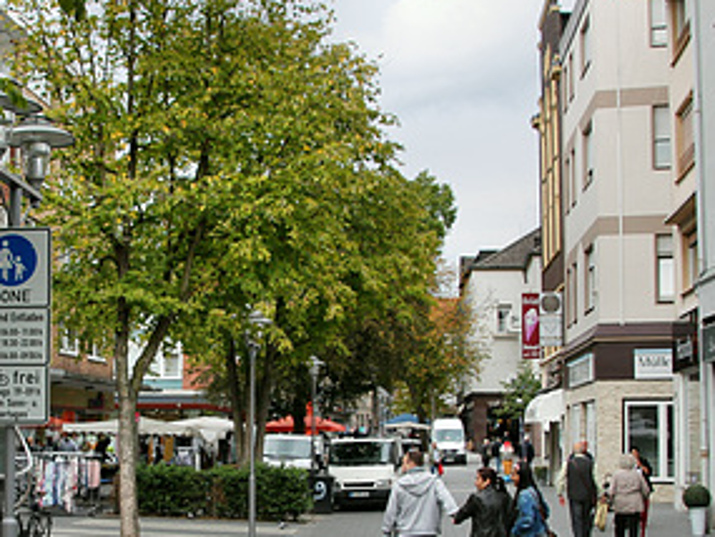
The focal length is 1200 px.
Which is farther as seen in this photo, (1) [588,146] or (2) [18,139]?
(1) [588,146]

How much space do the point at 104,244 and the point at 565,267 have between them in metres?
27.4

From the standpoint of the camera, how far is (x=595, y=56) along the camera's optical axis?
3579cm

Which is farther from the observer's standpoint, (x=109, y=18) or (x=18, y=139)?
(x=109, y=18)

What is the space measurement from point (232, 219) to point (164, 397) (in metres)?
36.9

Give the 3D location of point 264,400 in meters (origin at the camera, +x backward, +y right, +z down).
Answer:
(-31.46, -2.43, 3.46)

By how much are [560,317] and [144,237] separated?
27.2 m

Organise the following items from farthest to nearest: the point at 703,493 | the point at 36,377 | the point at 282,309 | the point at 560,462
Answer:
the point at 560,462
the point at 282,309
the point at 703,493
the point at 36,377

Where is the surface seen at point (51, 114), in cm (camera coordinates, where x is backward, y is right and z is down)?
(-1704, -437, -222)

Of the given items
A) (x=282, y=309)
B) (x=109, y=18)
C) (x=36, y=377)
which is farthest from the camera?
(x=282, y=309)

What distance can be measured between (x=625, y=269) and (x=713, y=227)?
1143 cm

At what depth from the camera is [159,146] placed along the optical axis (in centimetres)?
1736

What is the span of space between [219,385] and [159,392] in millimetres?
17655

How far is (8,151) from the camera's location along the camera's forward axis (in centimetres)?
860

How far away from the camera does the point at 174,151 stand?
17.5m

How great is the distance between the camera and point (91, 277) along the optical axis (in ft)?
56.7

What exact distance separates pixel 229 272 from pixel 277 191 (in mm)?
1411

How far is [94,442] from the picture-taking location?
36.9m

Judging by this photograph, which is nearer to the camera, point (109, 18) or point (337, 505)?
point (109, 18)

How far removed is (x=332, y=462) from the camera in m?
32.9

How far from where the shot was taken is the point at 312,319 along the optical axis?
28061mm

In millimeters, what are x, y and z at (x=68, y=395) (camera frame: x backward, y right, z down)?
(-45512, -11143, 4877)

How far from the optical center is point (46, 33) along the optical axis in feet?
56.3
